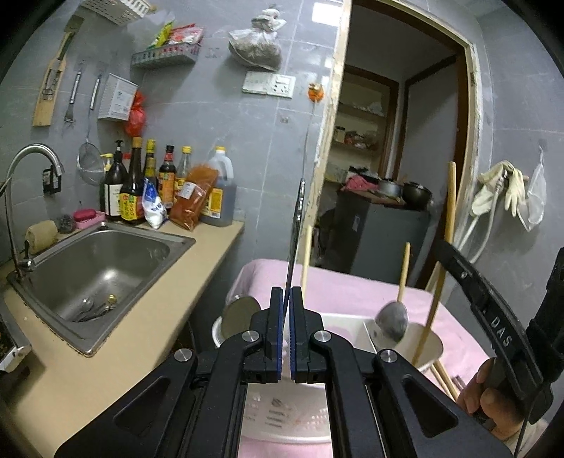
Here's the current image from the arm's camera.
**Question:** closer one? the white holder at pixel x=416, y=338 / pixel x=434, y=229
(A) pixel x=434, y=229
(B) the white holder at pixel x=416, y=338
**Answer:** (B)

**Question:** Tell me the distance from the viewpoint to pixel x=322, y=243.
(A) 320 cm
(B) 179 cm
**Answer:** (B)

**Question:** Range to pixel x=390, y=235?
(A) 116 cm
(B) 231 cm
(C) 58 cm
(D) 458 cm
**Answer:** (A)

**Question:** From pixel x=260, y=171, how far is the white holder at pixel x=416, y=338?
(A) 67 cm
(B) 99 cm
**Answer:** (A)

